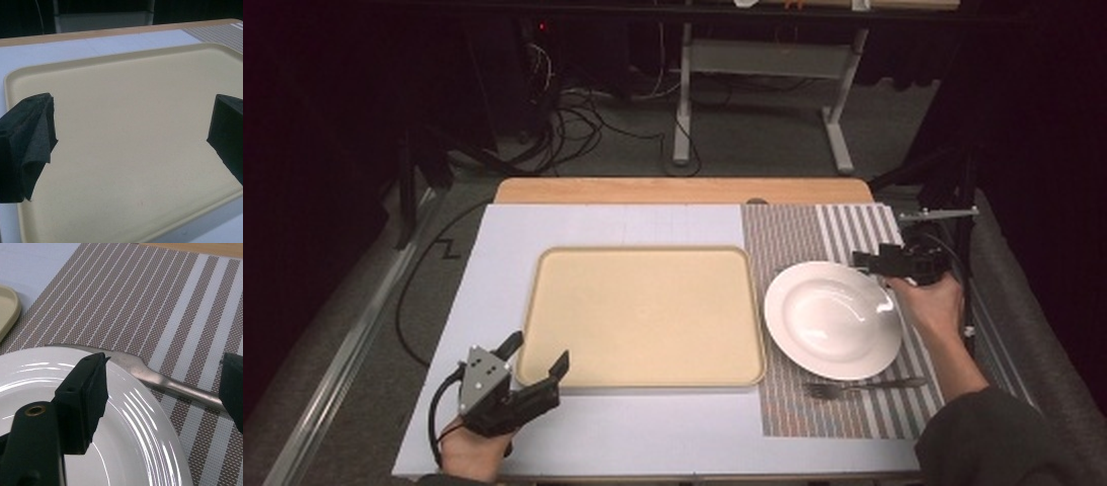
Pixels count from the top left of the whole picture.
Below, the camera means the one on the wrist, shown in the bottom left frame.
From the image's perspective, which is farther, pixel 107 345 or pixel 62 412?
pixel 107 345

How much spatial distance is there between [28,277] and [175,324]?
190mm

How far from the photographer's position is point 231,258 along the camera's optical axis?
9.00 inches

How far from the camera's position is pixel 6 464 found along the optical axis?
0.053 m

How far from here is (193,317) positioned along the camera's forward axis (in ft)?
0.671

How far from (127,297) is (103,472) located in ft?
0.548

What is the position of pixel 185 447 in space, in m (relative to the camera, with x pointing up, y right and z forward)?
(-0.061, 0.047, 0.157)

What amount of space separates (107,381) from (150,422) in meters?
0.042

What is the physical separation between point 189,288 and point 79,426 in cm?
19.7

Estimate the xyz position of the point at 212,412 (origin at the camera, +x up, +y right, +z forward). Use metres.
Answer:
(-0.037, 0.070, 0.163)

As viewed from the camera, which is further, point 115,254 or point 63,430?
point 115,254

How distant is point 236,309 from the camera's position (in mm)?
199

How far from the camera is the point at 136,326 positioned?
0.214 metres

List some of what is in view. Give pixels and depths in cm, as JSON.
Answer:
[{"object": "metal knife", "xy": [170, 385], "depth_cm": 17.5}]

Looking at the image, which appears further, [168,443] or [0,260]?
[0,260]

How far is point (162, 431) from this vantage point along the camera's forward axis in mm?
132

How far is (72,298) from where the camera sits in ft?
0.815

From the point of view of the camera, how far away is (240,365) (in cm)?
8.4
